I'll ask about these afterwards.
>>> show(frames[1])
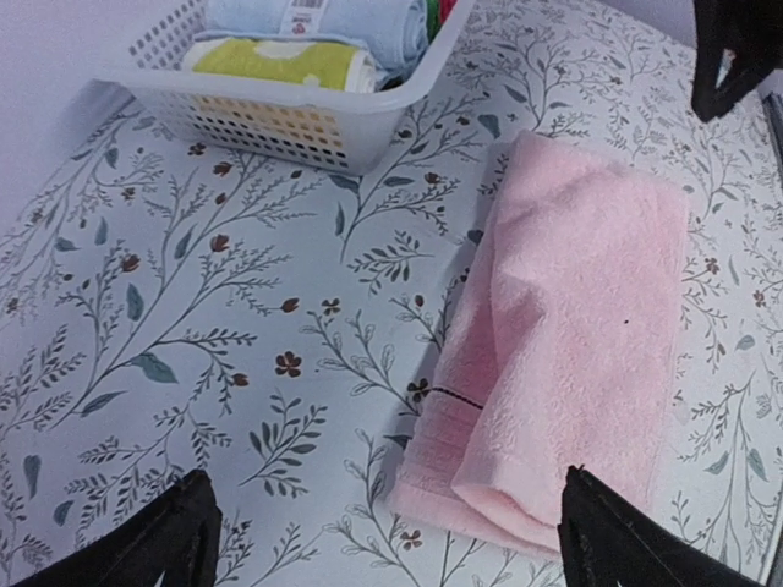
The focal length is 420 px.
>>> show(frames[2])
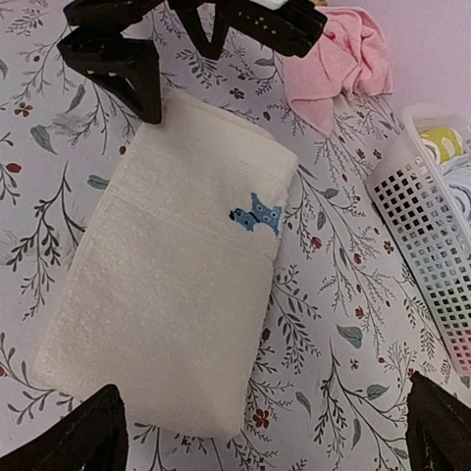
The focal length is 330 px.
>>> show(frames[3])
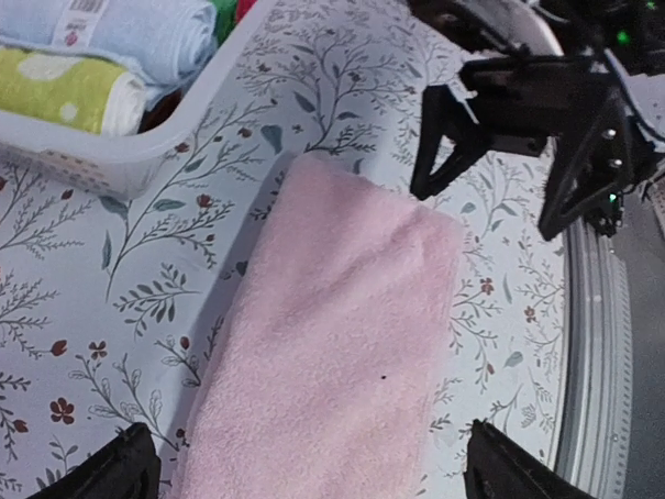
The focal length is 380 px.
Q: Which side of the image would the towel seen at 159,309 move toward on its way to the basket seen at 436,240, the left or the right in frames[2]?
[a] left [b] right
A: b
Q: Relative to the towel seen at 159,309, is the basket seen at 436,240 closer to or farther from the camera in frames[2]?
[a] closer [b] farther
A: b
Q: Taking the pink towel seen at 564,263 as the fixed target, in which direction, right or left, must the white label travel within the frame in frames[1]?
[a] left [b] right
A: b
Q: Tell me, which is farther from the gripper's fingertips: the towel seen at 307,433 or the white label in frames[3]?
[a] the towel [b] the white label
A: b
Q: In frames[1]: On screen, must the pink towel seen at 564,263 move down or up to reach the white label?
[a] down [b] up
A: b
